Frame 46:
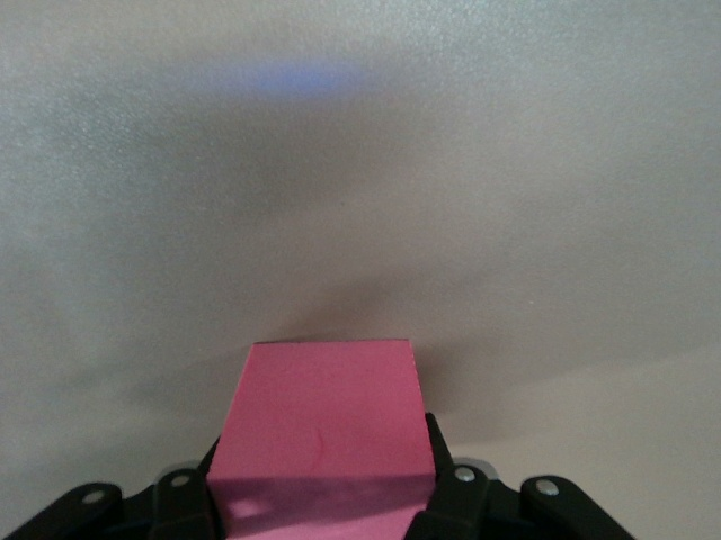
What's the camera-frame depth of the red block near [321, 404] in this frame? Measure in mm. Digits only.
136

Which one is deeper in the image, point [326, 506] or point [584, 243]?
point [584, 243]

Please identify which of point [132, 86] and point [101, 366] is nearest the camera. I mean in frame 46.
point [132, 86]

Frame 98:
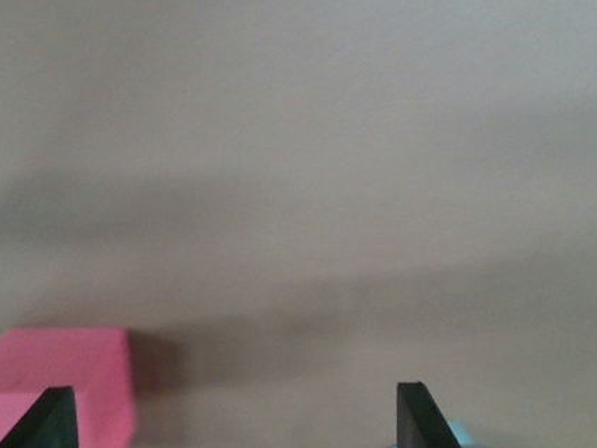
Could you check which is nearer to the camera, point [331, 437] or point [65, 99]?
point [65, 99]

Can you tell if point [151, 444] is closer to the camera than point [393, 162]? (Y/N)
N

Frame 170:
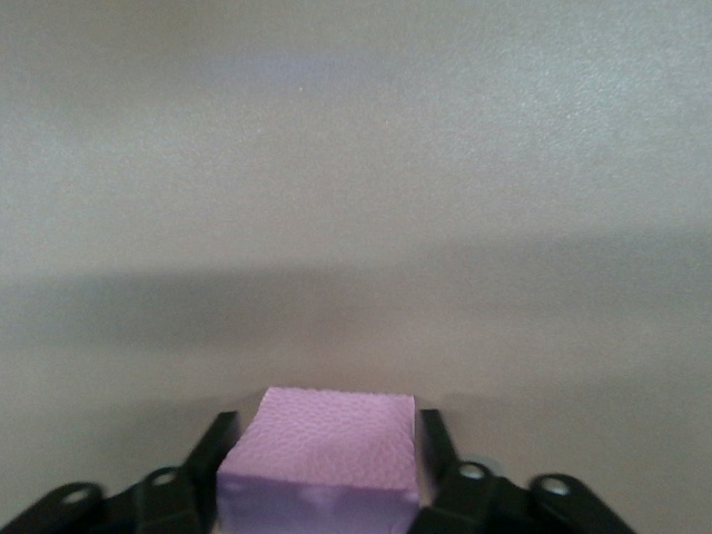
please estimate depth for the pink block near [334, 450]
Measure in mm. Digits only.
131

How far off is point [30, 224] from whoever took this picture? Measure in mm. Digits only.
170

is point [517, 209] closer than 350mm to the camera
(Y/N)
Y

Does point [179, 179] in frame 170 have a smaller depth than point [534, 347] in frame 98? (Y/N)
Y

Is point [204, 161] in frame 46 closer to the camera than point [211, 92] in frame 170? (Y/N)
Y

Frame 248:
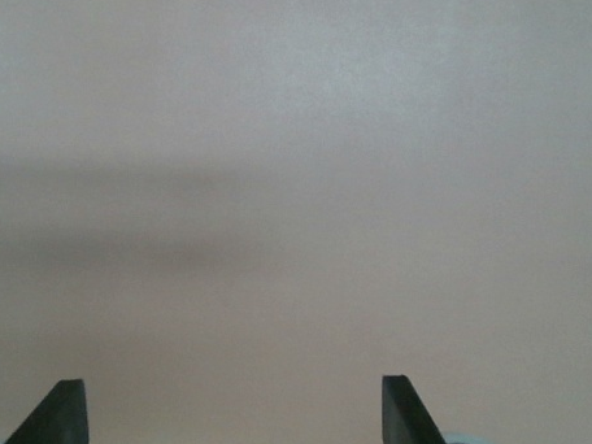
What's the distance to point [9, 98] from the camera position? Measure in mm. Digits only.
566

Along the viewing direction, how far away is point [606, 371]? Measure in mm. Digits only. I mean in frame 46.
172

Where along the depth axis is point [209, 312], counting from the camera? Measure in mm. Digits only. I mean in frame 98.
273

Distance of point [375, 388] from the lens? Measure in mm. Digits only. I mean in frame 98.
290

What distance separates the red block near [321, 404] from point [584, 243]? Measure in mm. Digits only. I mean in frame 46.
102

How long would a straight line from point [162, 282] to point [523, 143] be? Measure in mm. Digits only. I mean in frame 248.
475

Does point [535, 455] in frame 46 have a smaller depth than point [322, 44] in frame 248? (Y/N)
Y

